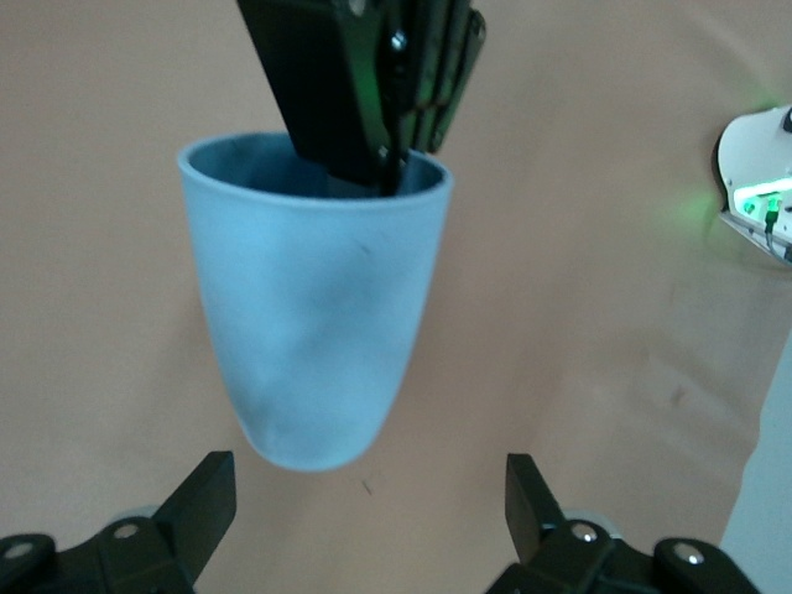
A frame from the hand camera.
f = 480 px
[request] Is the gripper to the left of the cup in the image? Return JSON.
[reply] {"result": false}
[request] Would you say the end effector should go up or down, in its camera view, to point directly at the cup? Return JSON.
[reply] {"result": "up"}
